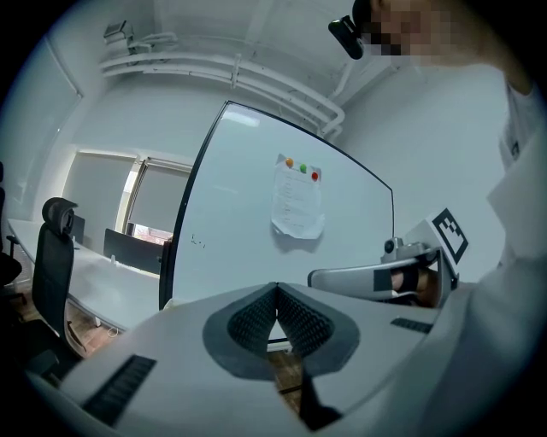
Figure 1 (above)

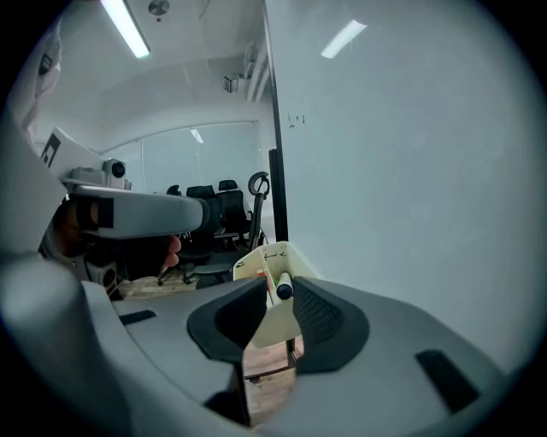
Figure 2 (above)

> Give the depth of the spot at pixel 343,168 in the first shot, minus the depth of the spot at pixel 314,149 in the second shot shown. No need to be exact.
46 cm
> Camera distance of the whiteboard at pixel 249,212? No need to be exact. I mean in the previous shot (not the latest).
39 cm
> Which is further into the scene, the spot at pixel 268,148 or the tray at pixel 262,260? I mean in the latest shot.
the spot at pixel 268,148
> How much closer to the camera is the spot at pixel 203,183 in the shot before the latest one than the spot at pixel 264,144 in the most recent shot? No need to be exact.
193 cm
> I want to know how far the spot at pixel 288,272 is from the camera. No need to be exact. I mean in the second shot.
23 cm
